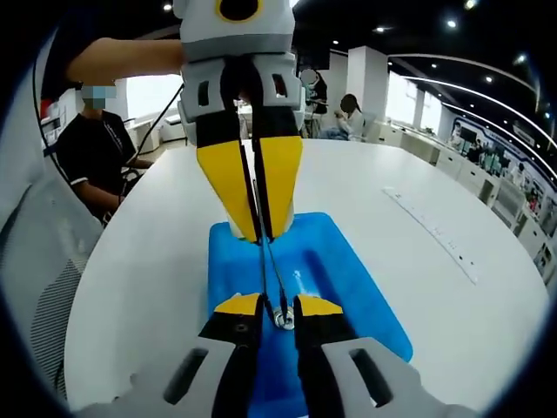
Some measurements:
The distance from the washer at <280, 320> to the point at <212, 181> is 13 centimeters.
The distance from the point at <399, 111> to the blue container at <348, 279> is 541 centimeters.
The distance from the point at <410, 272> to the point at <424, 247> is 7 centimeters.
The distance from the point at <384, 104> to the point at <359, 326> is 475 centimeters.
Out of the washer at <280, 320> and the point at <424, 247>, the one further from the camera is the point at <424, 247>.
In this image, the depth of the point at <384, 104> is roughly 327 centimeters.
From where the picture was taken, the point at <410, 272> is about 19 centimeters away.
